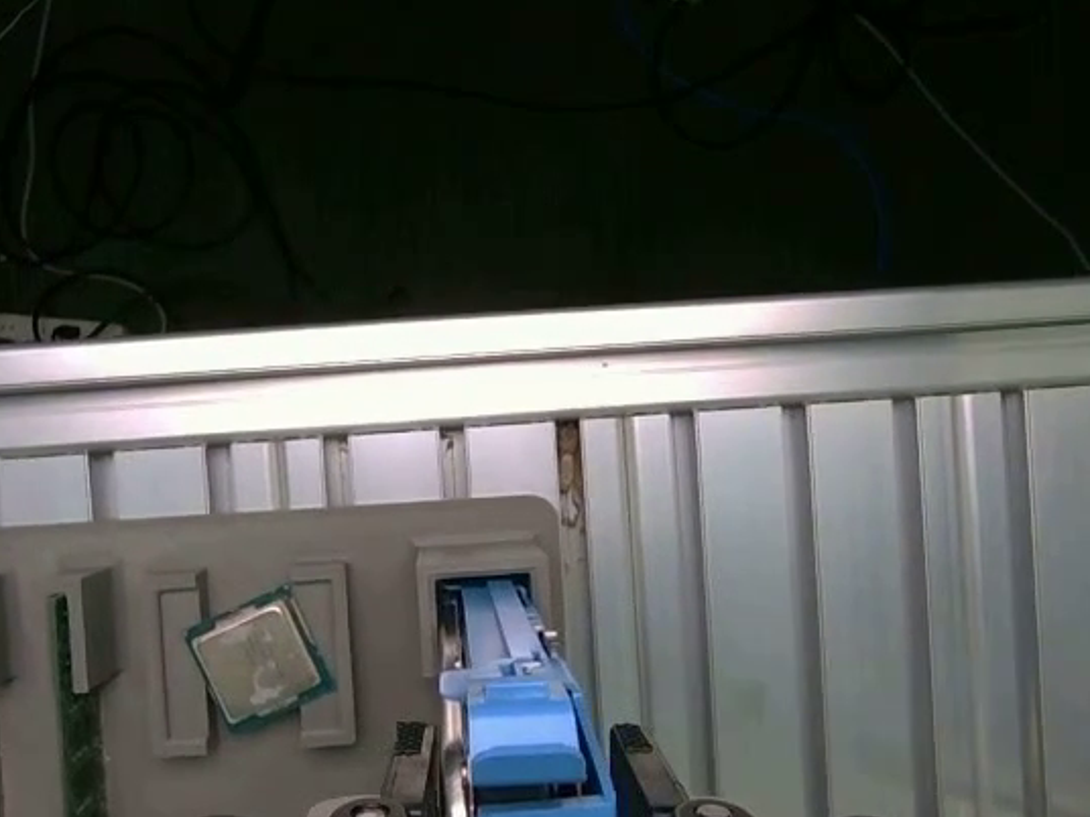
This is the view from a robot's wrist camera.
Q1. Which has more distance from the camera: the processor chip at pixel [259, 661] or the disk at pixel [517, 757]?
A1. the processor chip

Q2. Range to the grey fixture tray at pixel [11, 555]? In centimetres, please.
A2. 26.0 centimetres

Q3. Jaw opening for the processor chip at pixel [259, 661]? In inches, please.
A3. 1.4 inches

